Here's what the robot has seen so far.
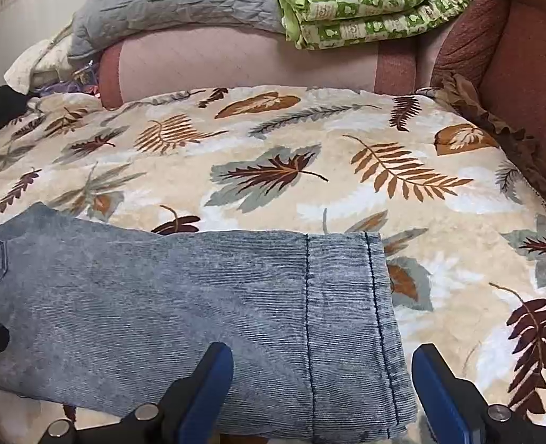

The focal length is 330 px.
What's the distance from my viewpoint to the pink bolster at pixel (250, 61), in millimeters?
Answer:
676
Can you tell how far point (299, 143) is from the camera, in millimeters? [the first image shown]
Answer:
465
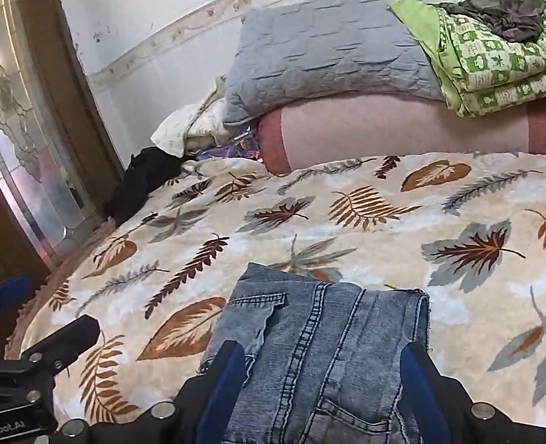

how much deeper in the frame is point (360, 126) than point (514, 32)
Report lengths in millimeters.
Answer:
298
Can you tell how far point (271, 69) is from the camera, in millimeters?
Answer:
787
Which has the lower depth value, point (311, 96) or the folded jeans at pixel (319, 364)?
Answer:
folded jeans at pixel (319, 364)
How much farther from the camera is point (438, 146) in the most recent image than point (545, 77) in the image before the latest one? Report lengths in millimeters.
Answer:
278
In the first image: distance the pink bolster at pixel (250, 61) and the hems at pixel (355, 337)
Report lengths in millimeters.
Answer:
656
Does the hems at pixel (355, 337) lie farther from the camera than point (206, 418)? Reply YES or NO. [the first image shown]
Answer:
YES
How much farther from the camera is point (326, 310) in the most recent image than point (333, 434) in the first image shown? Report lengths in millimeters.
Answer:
149
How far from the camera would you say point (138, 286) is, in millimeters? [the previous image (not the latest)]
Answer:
250
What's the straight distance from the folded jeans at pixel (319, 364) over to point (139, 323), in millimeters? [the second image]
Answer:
341
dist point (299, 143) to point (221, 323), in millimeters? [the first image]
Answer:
314
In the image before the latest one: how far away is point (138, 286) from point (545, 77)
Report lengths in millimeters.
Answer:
700
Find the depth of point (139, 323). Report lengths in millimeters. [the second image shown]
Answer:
482
